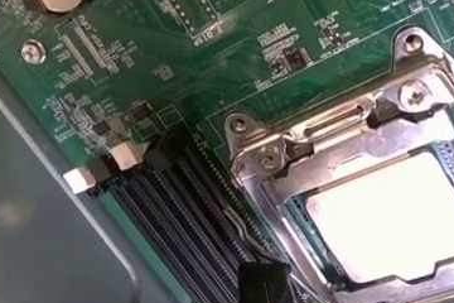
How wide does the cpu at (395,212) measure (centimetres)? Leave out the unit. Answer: 4.3
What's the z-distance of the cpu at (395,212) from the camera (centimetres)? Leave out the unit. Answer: 15.1
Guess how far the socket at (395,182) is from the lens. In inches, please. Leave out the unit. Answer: 5.8
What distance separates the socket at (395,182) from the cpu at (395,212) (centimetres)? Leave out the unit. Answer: 1.1
